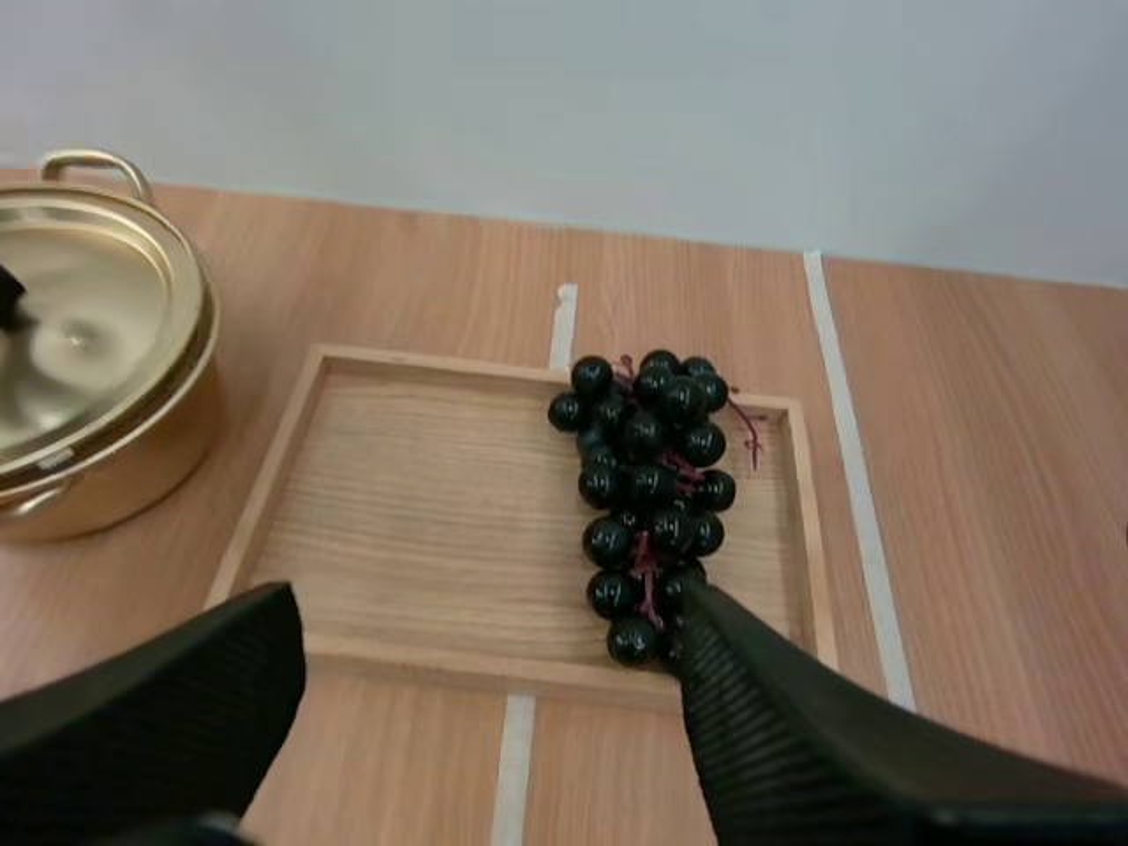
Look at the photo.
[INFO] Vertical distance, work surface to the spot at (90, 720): 22.6 cm.
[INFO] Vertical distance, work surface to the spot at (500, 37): 12.1 cm.
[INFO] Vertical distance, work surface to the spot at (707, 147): 6.9 cm.
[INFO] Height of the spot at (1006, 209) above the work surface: 5.1 cm.
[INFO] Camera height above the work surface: 30.1 cm.
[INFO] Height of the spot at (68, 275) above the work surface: 7.5 cm.
